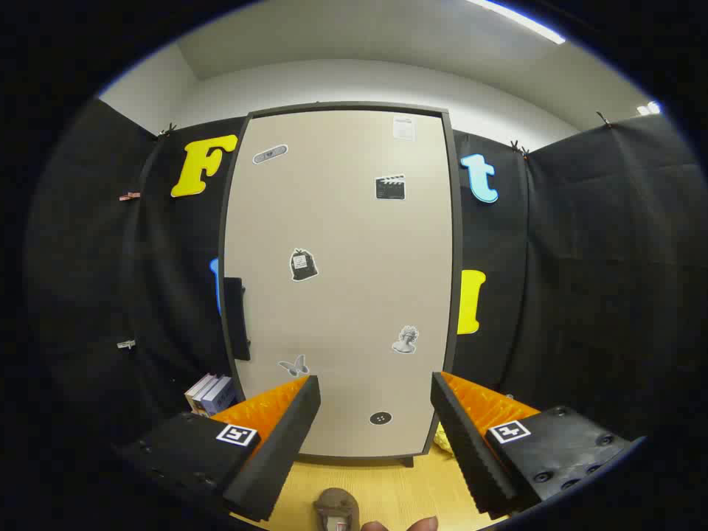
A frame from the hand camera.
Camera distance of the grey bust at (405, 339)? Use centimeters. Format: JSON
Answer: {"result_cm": 37.1}
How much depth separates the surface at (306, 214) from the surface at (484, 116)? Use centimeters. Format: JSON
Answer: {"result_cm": 57.0}
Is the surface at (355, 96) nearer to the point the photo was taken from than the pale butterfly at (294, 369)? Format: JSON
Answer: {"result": false}
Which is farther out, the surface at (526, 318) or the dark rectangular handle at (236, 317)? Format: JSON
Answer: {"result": "surface at (526, 318)"}
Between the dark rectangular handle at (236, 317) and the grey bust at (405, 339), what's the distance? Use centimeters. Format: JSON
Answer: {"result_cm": 29.1}
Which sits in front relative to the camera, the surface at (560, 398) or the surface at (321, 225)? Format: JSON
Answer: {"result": "surface at (321, 225)"}
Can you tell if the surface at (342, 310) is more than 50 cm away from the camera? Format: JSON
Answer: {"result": false}
